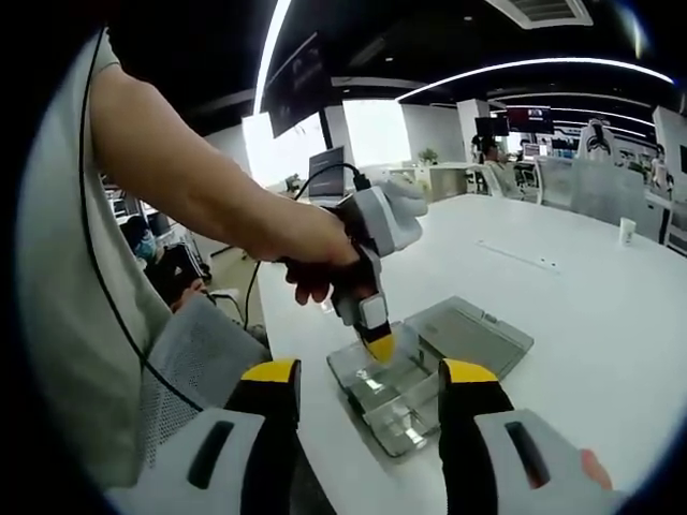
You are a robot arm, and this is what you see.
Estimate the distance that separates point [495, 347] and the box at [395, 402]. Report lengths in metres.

My estimate is 0.161 metres.

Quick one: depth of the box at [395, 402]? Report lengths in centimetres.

19.7 centimetres, roughly.

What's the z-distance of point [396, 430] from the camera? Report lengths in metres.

I'd estimate 0.200 metres.

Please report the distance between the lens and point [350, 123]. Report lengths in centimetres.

434.8 centimetres or so.

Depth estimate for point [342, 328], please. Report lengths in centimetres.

38.8 centimetres from the camera.

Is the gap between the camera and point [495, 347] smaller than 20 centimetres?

No.

